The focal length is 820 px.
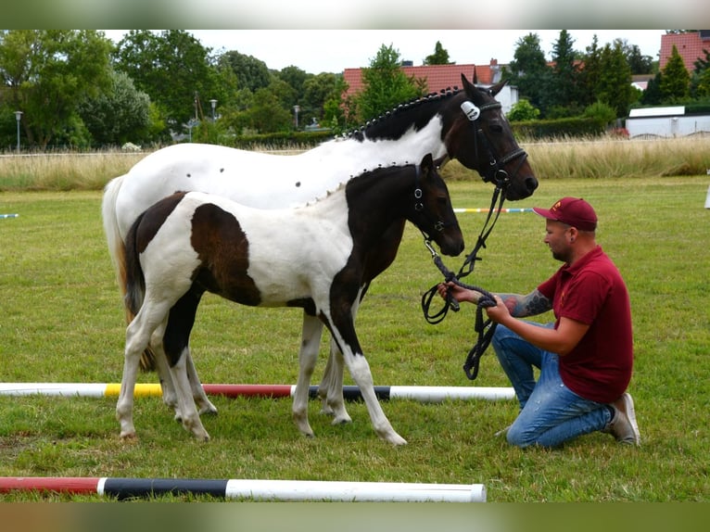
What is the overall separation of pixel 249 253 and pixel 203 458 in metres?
1.29

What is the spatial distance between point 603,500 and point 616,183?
69.6 feet

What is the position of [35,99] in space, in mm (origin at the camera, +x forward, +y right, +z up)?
(47500, -18587, 9685)

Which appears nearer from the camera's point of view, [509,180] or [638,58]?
[509,180]

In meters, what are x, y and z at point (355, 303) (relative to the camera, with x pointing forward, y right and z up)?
(5.48, 0.00, -0.25)

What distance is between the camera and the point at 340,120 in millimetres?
32125

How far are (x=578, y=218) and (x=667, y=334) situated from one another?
12.2 ft

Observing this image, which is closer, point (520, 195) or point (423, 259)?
point (520, 195)

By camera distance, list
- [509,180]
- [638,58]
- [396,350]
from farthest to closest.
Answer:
[638,58]
[396,350]
[509,180]

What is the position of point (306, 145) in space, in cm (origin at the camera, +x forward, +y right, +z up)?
(3294, -196, 488)

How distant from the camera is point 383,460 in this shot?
484 cm

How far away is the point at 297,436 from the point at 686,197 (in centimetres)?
1603

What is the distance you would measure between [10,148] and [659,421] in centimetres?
5200

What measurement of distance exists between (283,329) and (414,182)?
12.4 ft

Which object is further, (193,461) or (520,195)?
(520,195)

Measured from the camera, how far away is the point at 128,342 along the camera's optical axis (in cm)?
531

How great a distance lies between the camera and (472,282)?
10.6m

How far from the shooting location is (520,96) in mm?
61250

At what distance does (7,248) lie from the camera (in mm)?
14406

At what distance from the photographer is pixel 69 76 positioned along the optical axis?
150 ft

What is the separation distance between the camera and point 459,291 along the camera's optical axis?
16.5 feet

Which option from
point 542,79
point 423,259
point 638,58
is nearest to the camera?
point 423,259

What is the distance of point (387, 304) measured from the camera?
9.79m
